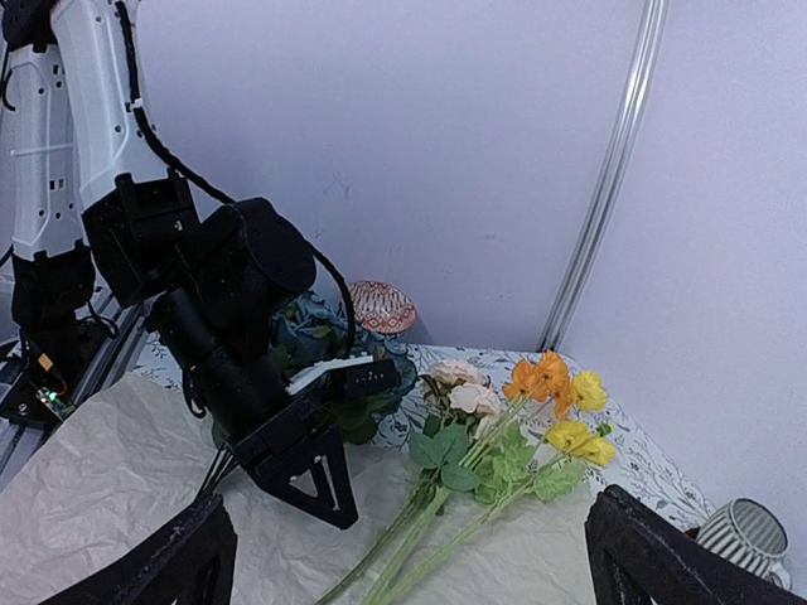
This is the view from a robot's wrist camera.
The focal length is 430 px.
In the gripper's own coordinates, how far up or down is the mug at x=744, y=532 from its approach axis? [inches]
down 10
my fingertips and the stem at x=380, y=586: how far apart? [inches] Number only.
10
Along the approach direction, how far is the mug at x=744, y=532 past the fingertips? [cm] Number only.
11
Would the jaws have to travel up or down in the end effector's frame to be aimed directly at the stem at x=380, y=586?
down
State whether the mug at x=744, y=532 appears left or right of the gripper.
right
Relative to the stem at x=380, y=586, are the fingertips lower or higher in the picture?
higher
